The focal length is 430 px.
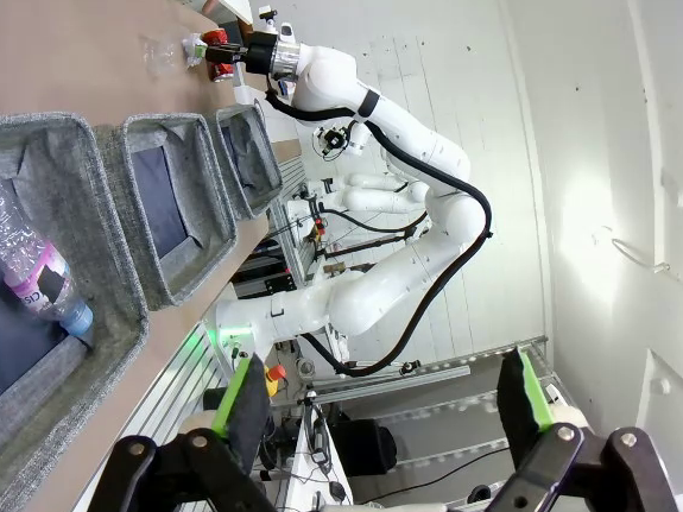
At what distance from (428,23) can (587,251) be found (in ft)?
7.35

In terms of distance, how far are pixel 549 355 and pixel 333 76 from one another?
384.1cm

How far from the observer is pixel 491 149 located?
347.2cm

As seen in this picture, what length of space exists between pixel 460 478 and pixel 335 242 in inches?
78.80

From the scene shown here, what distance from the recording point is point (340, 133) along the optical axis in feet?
6.67

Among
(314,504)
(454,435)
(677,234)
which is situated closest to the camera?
(314,504)

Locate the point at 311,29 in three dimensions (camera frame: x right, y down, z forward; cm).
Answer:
(-26.3, -190.6, 328.3)

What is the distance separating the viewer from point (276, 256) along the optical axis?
236.4cm

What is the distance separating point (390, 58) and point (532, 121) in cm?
131.6

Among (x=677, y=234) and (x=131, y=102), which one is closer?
(x=131, y=102)

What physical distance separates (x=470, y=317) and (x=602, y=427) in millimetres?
1600

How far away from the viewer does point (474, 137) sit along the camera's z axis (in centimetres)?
345.5

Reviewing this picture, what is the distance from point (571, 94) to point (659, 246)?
1269mm

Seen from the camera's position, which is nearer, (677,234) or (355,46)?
(677,234)

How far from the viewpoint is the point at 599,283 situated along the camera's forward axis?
106.76 inches

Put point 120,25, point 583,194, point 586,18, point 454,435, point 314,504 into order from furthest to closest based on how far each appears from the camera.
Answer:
point 454,435 > point 583,194 > point 586,18 > point 314,504 > point 120,25

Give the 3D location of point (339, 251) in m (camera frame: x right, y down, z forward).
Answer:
(-0.015, -0.030, 2.767)

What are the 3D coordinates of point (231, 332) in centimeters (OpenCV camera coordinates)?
(-26.7, 18.3, 100.6)

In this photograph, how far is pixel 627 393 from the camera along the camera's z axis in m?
2.44

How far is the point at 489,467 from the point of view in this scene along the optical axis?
2.89 meters

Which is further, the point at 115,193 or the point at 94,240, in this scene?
the point at 115,193

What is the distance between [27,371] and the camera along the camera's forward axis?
29.3 cm

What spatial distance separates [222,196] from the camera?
69.1 centimetres
